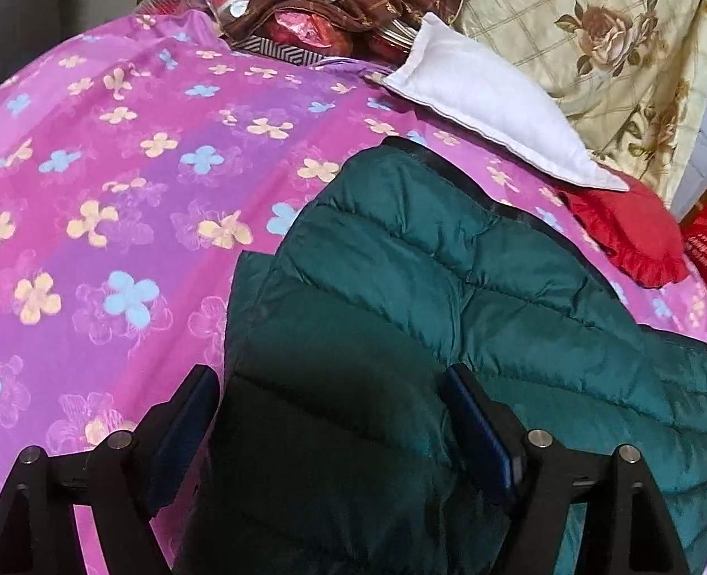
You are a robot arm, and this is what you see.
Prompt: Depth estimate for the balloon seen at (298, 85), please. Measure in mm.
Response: not found

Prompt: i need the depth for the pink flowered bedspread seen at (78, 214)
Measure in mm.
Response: 196

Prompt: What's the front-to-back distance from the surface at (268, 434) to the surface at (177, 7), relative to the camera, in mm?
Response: 382

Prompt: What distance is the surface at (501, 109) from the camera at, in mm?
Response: 440

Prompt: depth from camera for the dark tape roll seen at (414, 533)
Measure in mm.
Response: no dark tape roll in view

